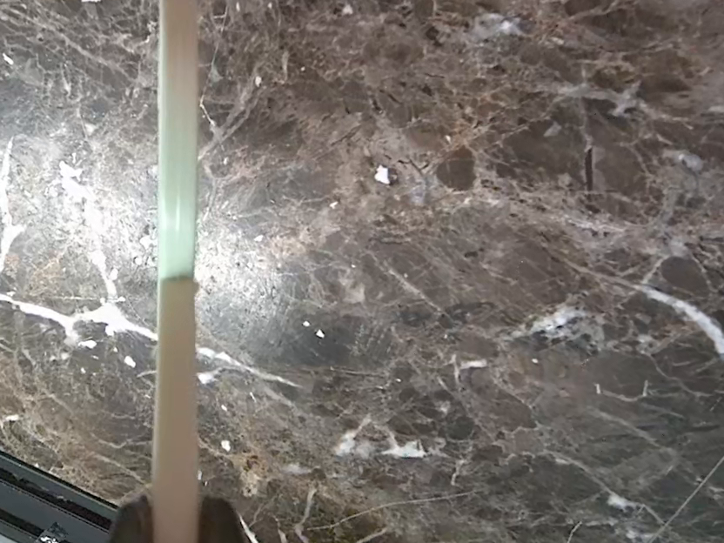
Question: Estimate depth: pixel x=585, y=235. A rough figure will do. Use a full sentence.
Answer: The estimated depth of pixel x=585, y=235 from the camera is 29 centimeters.

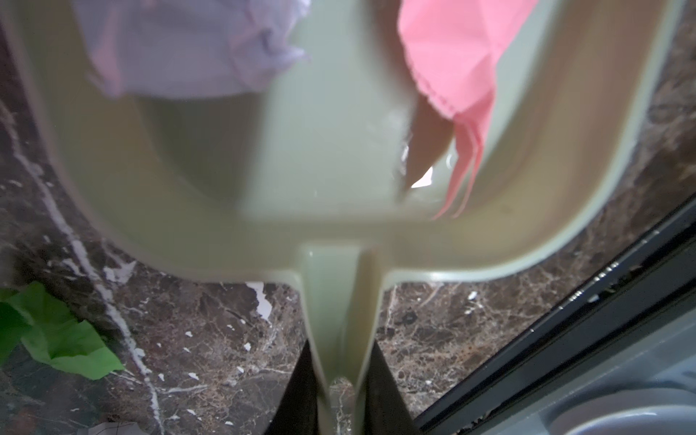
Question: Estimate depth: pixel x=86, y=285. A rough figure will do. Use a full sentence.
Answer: The estimated depth of pixel x=86, y=285 from the camera is 12 centimeters.

